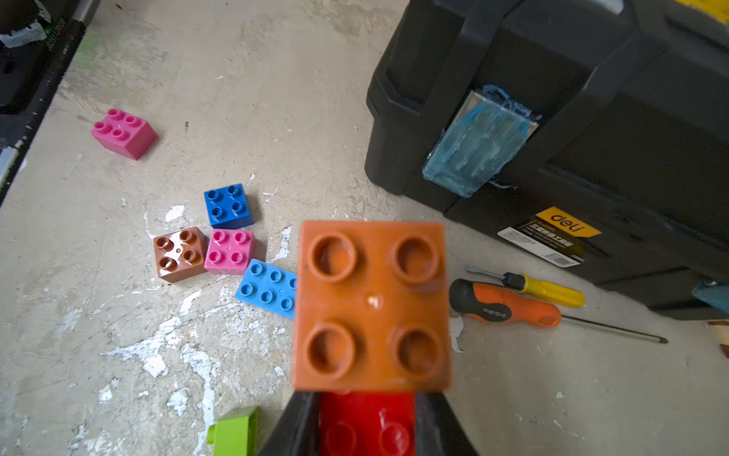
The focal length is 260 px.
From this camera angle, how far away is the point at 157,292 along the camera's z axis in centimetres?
20.5

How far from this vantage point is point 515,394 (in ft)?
0.749

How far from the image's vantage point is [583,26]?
12.9cm

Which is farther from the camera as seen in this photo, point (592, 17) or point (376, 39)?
point (376, 39)

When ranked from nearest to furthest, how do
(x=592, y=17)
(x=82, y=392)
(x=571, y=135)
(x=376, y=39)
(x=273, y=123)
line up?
(x=592, y=17)
(x=571, y=135)
(x=82, y=392)
(x=273, y=123)
(x=376, y=39)

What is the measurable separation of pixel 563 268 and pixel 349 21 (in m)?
0.421

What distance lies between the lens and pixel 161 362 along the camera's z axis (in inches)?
7.44

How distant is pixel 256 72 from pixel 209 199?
0.586 feet

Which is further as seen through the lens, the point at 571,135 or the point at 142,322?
the point at 142,322

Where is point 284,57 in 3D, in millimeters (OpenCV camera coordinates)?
(-100, -203, 329)

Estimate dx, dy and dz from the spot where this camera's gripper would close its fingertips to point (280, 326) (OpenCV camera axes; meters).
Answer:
(-0.069, 0.026, 0.117)

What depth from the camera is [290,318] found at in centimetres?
19.8

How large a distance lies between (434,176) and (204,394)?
231 mm

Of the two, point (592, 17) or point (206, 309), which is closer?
point (592, 17)

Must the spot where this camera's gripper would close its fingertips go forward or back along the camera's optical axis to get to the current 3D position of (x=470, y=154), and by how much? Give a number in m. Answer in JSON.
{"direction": "forward", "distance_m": 0.083}

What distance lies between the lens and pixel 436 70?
15.4cm

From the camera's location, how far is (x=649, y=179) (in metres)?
0.165

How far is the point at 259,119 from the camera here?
11.26 inches

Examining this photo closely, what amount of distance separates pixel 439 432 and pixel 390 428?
1.5 cm

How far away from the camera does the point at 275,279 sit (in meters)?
0.203

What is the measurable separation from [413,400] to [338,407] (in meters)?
0.023

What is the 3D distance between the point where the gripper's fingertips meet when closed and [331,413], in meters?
0.026

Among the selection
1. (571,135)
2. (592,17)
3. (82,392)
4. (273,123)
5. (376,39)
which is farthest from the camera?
(376,39)

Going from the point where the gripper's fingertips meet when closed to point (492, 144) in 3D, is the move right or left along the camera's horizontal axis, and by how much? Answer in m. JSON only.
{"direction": "right", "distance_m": 0.084}

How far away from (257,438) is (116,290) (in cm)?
15.2

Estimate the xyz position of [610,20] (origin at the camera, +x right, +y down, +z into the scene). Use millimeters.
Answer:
(125, -97, 129)

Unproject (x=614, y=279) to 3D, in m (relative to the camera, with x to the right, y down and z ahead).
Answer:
(0.258, 0.050, 0.262)
